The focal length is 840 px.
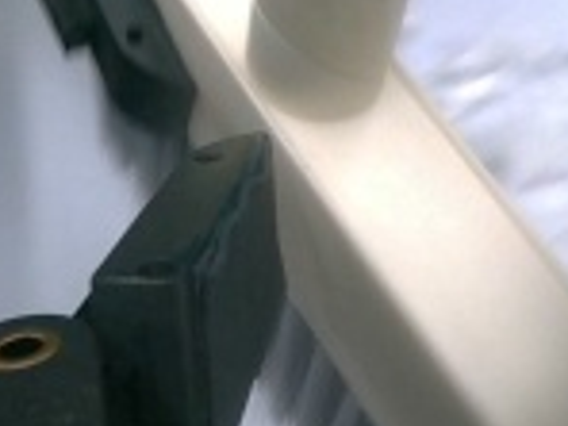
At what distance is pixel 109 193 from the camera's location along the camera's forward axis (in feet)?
0.91

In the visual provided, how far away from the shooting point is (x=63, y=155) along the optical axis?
28.7 centimetres

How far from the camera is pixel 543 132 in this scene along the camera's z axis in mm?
290

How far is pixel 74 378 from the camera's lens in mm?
68

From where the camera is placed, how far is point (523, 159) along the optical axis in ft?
0.93

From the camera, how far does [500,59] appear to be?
31.0 cm

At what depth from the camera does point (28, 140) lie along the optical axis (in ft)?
0.95

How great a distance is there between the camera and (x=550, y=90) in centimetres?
30.1
